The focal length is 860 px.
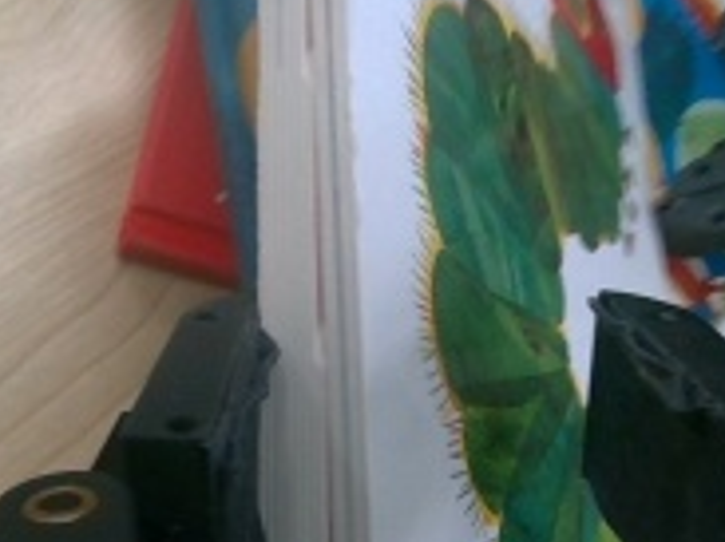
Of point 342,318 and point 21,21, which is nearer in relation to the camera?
point 342,318

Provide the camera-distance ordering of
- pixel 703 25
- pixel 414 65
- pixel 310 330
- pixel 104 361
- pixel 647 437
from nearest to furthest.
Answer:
pixel 647 437
pixel 310 330
pixel 414 65
pixel 104 361
pixel 703 25

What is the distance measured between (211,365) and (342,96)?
4.8 centimetres

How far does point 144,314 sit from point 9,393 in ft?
0.104

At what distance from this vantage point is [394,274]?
119mm

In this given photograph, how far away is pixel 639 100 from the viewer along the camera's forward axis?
0.741ft

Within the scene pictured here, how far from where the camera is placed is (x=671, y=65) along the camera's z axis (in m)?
0.237

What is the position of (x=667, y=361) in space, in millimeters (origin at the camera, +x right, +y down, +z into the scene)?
(32, 10, 90)

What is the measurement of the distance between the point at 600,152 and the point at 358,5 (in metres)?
0.092

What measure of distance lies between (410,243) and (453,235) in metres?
0.017

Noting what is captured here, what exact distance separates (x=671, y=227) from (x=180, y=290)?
0.111 m

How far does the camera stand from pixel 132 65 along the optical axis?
0.642ft

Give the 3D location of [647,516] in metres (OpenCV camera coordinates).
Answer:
(0.030, 0.026, 0.089)

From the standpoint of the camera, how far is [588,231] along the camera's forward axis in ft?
0.620

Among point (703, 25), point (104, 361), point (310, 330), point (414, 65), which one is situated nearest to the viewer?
point (310, 330)

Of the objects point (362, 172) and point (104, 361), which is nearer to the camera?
point (362, 172)

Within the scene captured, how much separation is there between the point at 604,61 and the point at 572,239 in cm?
6.0

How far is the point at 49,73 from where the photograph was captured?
186mm

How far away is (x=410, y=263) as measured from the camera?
12.4cm

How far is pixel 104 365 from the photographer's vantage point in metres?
0.175

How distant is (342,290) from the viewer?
0.110 metres

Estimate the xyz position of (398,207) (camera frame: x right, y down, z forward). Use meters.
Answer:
(0.005, -0.009, 0.125)

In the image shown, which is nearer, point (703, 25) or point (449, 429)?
point (449, 429)
